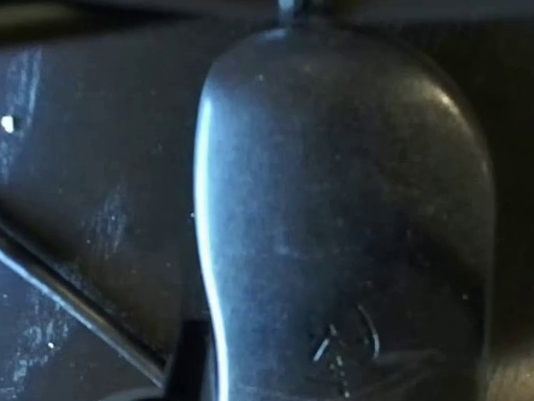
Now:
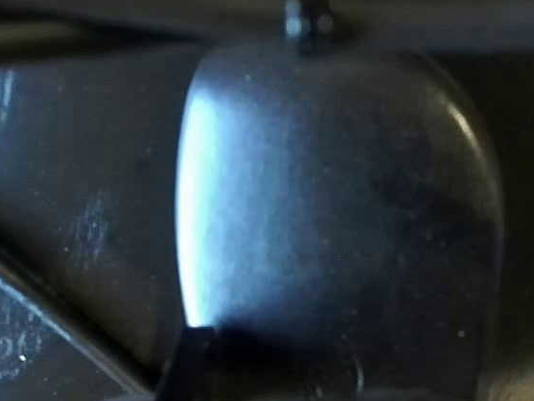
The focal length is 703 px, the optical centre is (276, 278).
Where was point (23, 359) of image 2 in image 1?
[51, 346]
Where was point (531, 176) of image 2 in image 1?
[514, 156]
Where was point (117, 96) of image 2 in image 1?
[130, 98]
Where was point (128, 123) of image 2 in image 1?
[141, 122]
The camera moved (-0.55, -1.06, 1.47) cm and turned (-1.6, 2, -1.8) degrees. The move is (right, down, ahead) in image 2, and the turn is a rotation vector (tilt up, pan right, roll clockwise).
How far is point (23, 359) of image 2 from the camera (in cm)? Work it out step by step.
Same point in image 1: (51, 346)
Lens distortion: small
Without the rotation = (51, 346) rotated by (1.6, -2, 1.8) degrees = (22, 319)
Disparity in y = 319 - 359 = -40 px
Pixels from centre = 319 - 278 = 41 px
Depth = (focal length × move down - pixels from centre × move ahead) / disparity = (703 × (-1.06) - 41 × 1.47) / (-40) = (-745.18 - 60.27) / (-40) = -805.45 / (-40) = 20.1 cm
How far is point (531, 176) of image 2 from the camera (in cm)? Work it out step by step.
Same point in image 1: (514, 156)
Lens distortion: small
Without the rotation = (514, 156) rotated by (1.6, -2, 1.8) degrees = (492, 144)
Disparity in x = 492 - 531 = -39 px
Pixels from centre = 492 - 276 = 216 px
Depth = (focal length × move right - pixels from centre × move ahead) / disparity = (703 × (-0.55) - 216 × 1.47) / (-39) = (-386.65 - 317.52) / (-39) = -704.17 / (-39) = 18.1 cm
